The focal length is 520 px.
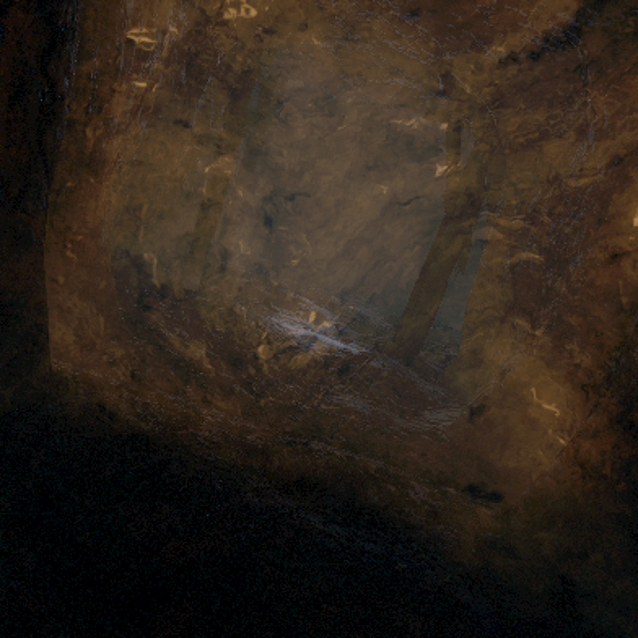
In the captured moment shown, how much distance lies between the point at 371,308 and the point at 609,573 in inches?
407

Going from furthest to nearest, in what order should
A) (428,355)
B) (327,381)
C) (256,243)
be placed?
(256,243) > (428,355) > (327,381)

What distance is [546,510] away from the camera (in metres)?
4.22

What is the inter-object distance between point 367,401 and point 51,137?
14.9ft

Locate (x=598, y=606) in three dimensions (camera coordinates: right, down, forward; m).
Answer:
(1.95, 2.03, 3.76)

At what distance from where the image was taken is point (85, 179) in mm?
4777

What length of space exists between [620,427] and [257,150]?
9641 mm

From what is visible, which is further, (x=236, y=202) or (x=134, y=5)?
(x=236, y=202)

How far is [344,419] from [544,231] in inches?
133

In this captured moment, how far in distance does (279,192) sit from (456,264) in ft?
20.0

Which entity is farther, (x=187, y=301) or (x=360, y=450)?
(x=187, y=301)

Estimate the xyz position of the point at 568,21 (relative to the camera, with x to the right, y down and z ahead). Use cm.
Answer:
(243, -292, 553)

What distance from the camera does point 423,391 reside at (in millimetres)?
7795

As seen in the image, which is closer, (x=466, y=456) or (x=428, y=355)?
(x=466, y=456)

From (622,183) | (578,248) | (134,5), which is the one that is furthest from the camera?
(578,248)

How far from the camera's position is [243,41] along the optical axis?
7.99m

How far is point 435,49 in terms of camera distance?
7.19 metres

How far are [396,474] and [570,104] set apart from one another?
5084 millimetres

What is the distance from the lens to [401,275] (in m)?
14.7

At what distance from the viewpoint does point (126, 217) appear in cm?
766

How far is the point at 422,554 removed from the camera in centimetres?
399

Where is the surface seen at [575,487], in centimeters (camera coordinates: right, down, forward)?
(196, 131, 416)

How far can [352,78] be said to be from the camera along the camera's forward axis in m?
10.8
